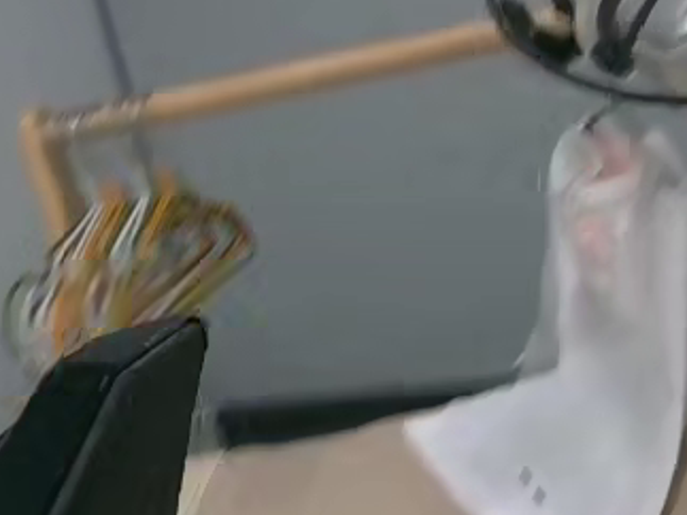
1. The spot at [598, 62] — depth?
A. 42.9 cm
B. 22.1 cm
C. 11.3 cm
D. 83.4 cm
A
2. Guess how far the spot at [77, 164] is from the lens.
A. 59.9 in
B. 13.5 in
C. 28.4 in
C
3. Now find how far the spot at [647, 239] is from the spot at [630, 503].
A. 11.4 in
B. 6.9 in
B
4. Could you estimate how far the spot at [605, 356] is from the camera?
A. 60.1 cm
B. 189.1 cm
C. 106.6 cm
A
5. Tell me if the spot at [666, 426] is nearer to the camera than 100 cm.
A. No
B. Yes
B
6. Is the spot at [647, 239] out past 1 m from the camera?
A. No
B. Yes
A
